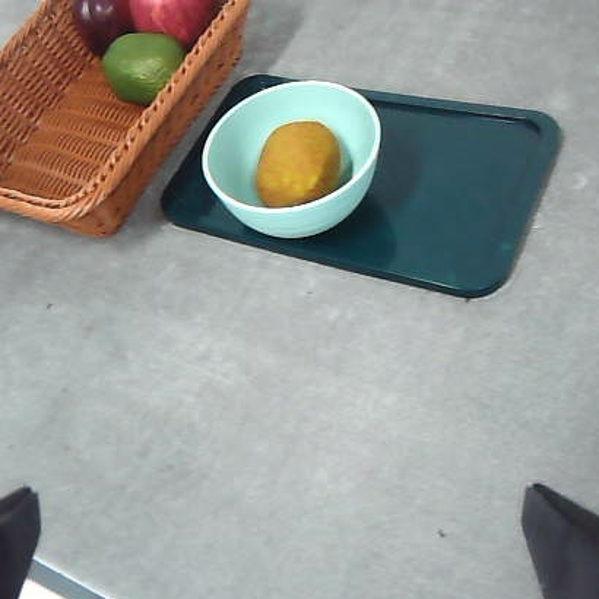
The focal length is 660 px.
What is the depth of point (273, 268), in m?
0.465
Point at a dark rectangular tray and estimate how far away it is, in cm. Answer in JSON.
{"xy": [459, 176], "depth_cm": 46.5}
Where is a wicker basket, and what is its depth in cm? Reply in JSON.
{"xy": [37, 132], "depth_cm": 58.4}
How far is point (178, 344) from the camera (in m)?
0.448
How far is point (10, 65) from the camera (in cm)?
56.3
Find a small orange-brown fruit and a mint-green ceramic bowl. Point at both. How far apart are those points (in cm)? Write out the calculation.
Small orange-brown fruit: at (298, 162), depth ≈ 44.1 cm
Mint-green ceramic bowl: at (241, 176), depth ≈ 47.8 cm
Difference across the image ≈ 4.0 cm
Depth difference = 47.8 - 44.1 = 3.7 cm
Distance = √(difference across the image² + depth difference²) = √(4.0² + 3.7²) = 5.4 cm
